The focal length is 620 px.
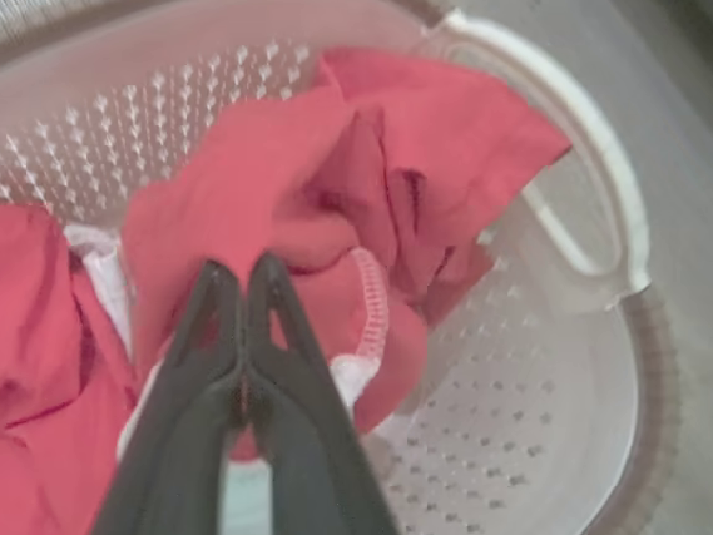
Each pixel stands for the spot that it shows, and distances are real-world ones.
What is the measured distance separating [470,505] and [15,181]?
224 mm

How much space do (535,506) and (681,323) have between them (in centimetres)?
27.3

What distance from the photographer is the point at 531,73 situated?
19.3 cm

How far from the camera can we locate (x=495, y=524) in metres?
0.25

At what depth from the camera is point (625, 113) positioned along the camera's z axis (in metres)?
0.48

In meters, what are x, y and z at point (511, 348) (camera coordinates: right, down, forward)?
(0.063, 0.033, 0.275)

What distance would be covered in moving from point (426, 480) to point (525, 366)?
2.86 inches

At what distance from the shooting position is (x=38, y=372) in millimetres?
218

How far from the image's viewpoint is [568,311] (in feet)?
0.81

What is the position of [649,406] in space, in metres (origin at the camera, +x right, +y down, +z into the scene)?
(0.097, 0.046, 0.228)

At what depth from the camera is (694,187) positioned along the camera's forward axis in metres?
0.49

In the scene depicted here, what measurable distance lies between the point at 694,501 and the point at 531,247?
0.922 feet

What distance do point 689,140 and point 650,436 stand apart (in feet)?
1.13

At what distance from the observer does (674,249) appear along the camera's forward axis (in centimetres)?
47.1

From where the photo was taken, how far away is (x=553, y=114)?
0.20 m

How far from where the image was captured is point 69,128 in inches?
8.87

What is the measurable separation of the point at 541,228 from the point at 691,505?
28.9cm

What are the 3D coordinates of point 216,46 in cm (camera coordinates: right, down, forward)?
(-5.5, -8.6, 22.7)
